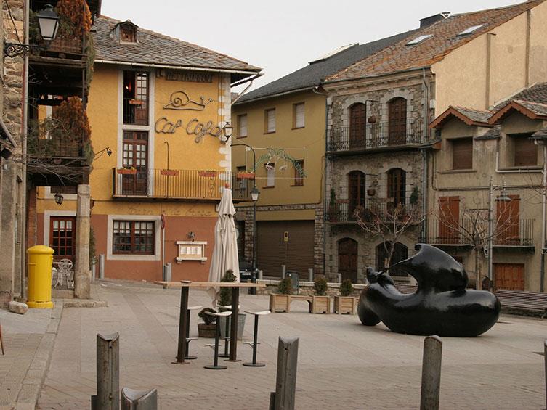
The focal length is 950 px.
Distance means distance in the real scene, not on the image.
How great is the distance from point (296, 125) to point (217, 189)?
10.3 m

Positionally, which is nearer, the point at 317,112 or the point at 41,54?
the point at 41,54

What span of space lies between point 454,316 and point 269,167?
28.5 meters

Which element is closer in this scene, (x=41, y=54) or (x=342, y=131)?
(x=41, y=54)

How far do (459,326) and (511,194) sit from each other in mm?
19976

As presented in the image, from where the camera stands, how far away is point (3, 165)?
64.3 feet

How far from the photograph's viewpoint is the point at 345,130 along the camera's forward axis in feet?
141

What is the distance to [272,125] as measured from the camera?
47594 millimetres

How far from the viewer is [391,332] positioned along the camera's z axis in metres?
18.8

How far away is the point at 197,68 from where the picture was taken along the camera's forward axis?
35.6 m

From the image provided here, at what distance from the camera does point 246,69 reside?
35.9m

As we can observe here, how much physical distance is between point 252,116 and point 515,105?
16496mm

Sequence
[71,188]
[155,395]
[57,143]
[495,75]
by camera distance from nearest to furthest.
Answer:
1. [155,395]
2. [57,143]
3. [71,188]
4. [495,75]

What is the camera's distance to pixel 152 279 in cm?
3625

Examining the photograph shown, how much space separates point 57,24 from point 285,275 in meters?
20.8

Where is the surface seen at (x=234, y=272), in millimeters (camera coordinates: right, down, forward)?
(-671, 1177, 16547)

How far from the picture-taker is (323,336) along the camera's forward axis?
17.6 meters

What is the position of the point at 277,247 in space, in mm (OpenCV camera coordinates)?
(213, 2058, 46375)

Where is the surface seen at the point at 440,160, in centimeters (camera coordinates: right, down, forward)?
(695, -184, 3947)

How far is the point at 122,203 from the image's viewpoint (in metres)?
35.9

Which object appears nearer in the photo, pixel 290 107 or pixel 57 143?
pixel 57 143

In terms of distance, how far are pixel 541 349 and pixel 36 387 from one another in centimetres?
1020

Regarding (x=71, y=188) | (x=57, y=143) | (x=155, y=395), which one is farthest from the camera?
(x=71, y=188)
